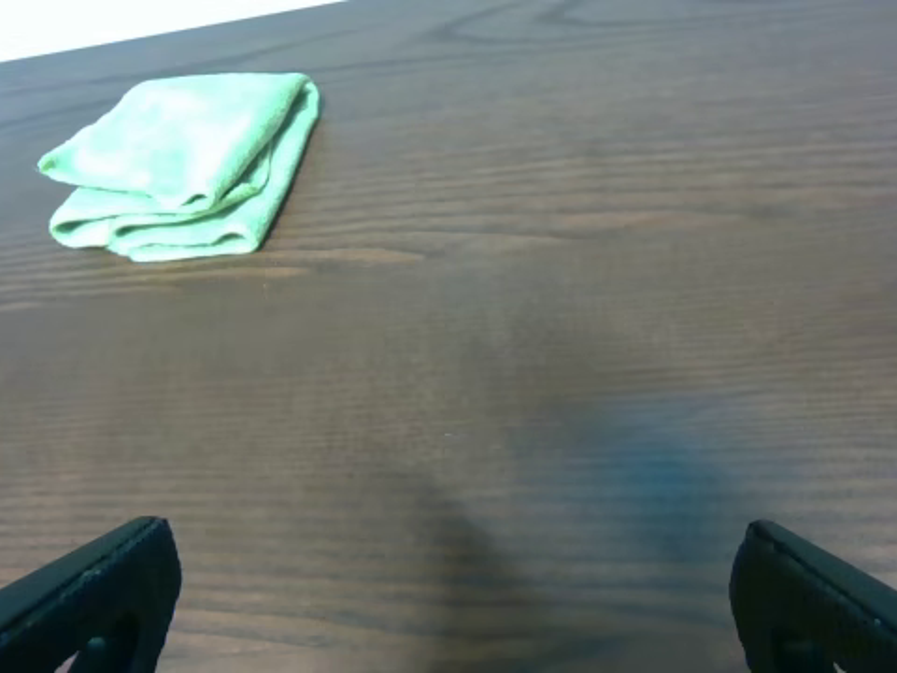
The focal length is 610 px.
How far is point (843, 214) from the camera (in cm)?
28.3
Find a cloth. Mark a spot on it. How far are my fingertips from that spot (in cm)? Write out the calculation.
Where the fingertips would meet: at (444, 552), depth ≈ 9.5 cm
Cloth: at (180, 165), depth ≈ 34.0 cm
Forward = object depth − fingertip depth = 34.0 − 9.5 = 24.5 cm
Right of the fingertips ≈ -15.1 cm
Down from the fingertips ≈ -13.0 cm
Total distance = √(forward² + right² + down²) = √(24.5² + (-15.1)² + (-13.0)²) = 31.6 cm
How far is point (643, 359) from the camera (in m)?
0.250
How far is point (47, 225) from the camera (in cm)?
38.4
